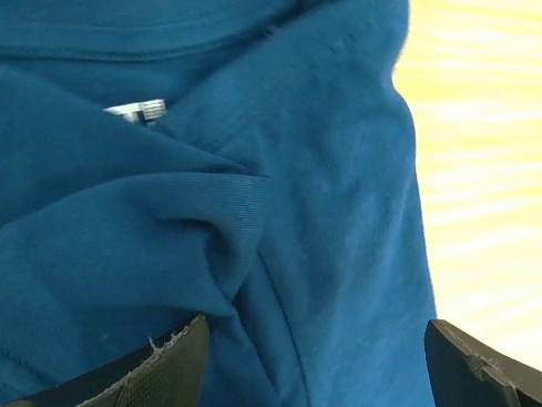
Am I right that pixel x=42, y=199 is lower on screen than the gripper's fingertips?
No.

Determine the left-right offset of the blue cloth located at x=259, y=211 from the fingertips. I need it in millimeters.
Left: 19 mm.

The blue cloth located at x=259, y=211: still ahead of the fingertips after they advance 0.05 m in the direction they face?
No.

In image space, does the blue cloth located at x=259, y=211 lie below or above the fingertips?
Above.

